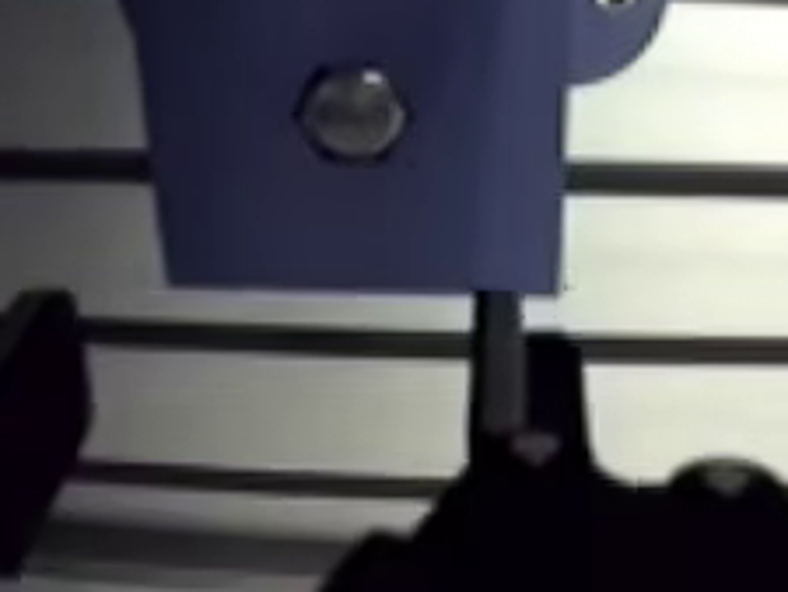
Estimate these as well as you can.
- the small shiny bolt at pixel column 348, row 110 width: 1.9 centimeters.
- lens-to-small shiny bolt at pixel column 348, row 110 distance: 22.9 centimeters.
